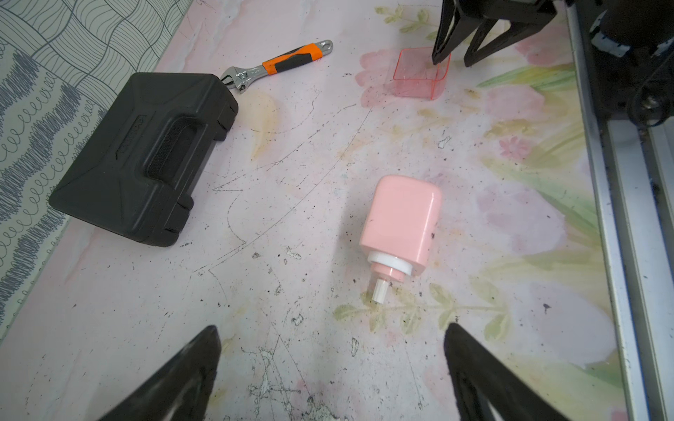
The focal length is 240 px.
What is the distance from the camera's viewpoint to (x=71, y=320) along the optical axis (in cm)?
32.3

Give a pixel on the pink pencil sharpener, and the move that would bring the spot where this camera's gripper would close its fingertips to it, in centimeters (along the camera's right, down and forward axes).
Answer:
(400, 222), offset (5.1, -3.8, 8.5)

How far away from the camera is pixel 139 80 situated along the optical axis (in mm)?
373

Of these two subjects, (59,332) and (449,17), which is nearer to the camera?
(449,17)

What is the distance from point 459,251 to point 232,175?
0.304 metres

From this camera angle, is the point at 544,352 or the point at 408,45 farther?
the point at 408,45

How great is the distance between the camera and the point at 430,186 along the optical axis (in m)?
0.189

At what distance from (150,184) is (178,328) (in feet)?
0.539

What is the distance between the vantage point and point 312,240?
0.278 metres

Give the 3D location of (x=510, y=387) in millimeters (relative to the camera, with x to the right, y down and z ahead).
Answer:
(48, 47, 64)

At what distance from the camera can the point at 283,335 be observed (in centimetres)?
24.9

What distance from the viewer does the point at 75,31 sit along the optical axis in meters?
0.408

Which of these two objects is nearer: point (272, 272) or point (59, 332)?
point (272, 272)

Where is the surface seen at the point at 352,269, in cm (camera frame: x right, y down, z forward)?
(2.2, 6.6, 25.5)

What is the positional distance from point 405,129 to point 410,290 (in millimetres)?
181

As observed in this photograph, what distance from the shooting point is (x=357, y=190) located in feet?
0.940

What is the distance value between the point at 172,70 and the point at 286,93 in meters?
0.287

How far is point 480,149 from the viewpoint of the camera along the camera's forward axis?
26.7 cm
